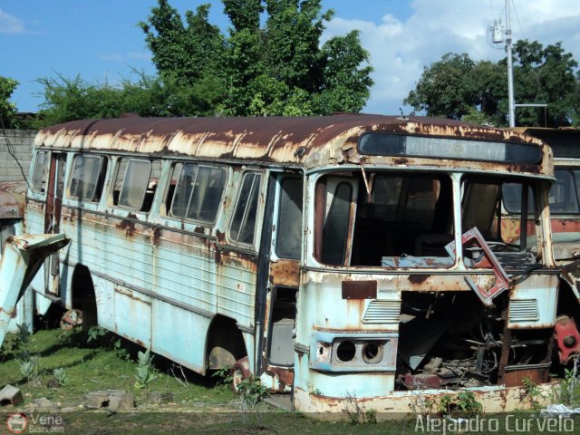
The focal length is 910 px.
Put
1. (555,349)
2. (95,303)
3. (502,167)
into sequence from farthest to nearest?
(95,303)
(555,349)
(502,167)

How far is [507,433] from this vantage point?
6.55 meters

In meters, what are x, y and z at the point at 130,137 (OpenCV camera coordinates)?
(-1.81, -0.91, 10.28)

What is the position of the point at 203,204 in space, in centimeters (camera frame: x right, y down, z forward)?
(-81, -12, 849)

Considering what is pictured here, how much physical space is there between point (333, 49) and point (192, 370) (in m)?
19.5

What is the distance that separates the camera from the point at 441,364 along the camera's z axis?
7.44 meters

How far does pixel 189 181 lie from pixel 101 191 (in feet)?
7.58

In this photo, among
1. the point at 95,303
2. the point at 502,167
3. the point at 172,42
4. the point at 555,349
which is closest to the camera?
the point at 502,167

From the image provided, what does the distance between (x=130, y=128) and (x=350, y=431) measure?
17.3 ft

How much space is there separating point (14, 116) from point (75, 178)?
60.2 ft

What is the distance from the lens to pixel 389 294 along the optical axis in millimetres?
6762

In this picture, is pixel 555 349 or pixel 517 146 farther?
pixel 555 349

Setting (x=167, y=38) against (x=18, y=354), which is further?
(x=167, y=38)

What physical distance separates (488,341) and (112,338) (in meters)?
5.43

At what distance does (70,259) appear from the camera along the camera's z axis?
11.3m

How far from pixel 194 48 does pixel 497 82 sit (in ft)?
57.2

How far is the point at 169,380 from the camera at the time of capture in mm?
9203

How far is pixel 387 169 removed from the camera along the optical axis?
6.77 meters

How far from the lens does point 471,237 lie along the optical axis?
277 inches

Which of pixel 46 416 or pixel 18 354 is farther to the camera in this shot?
pixel 18 354

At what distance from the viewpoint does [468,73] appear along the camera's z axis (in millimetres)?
42906

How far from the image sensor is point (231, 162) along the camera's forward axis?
807 cm

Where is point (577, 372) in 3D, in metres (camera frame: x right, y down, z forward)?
(2.91, 1.57, 9.23)
